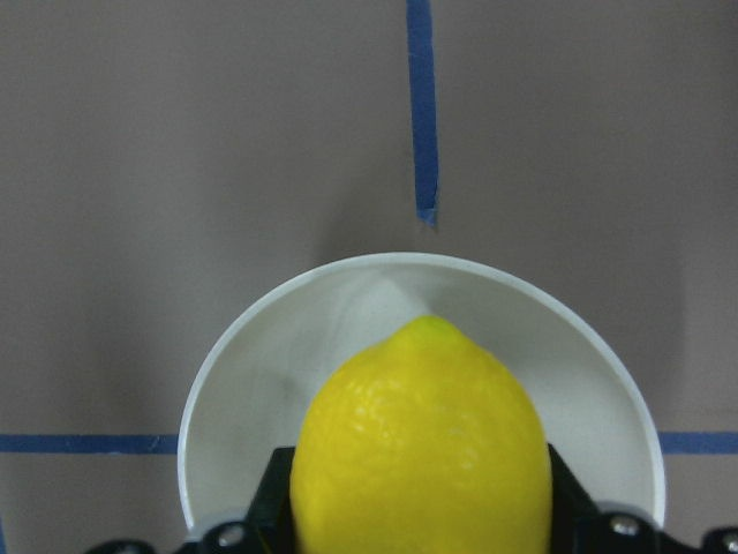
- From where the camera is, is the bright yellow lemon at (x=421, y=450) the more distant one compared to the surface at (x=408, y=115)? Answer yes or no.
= no
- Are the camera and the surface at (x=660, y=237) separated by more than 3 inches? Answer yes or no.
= yes
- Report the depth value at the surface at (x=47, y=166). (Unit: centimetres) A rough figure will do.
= 25
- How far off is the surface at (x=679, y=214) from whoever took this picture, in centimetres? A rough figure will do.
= 21
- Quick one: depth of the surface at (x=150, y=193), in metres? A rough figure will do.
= 0.24
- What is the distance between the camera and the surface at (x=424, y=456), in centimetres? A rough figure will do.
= 12
